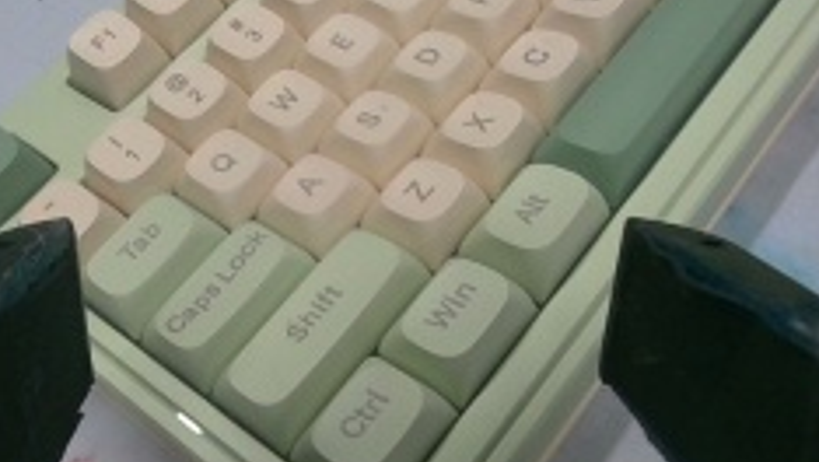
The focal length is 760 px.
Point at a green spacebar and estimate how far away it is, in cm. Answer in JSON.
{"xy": [621, 124], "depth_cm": 13.5}
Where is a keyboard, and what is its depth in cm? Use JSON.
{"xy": [376, 103], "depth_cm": 15.0}
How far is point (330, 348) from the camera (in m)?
0.126
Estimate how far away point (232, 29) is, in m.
0.165
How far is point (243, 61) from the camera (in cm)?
16.1
